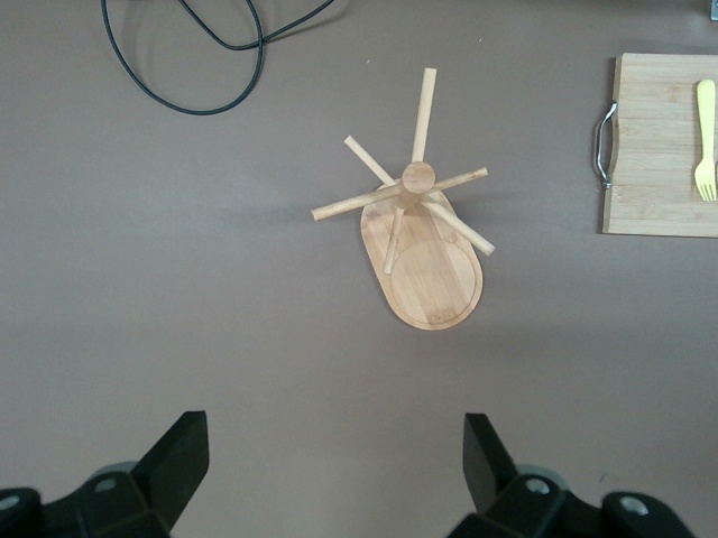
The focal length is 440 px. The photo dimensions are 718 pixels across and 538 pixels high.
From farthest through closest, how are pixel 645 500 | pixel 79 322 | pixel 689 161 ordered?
pixel 79 322 > pixel 689 161 > pixel 645 500

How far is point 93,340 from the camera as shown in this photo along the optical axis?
0.629 metres

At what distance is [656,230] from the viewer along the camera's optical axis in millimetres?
590

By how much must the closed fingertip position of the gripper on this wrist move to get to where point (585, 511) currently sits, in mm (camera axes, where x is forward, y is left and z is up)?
(-61, -63, 5)

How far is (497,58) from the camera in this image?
1.938 feet

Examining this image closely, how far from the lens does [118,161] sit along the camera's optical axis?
609mm

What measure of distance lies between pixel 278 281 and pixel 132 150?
0.276 metres

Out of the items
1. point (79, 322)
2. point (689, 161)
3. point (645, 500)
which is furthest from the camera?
point (79, 322)

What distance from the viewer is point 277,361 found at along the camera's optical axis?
62.9 cm

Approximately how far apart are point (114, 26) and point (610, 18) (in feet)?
2.223

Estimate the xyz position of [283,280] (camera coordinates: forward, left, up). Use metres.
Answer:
(0.620, 0.113, -0.010)

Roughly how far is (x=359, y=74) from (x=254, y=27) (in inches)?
6.22

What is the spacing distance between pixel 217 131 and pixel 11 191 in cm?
30.7

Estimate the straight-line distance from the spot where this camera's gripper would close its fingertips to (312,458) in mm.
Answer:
525

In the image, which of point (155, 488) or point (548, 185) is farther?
point (548, 185)

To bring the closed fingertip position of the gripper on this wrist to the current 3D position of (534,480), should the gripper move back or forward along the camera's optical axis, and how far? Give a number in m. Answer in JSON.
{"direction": "back", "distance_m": 0.058}

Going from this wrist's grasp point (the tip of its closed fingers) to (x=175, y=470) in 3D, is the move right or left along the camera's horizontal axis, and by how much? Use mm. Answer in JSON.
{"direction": "left", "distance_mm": 44}

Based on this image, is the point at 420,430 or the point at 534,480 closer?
the point at 534,480

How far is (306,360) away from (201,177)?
0.299 m

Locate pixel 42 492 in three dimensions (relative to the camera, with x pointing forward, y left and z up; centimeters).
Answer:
(64.7, 48.0, -32.8)

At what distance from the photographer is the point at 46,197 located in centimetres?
61.4

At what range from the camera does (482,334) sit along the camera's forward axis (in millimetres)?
621

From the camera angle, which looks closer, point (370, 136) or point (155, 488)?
point (155, 488)

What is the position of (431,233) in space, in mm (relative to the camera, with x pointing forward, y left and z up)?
(602, -95, 56)

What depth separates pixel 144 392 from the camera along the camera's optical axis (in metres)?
0.635

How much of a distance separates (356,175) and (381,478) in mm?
443

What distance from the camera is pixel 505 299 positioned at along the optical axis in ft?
2.024
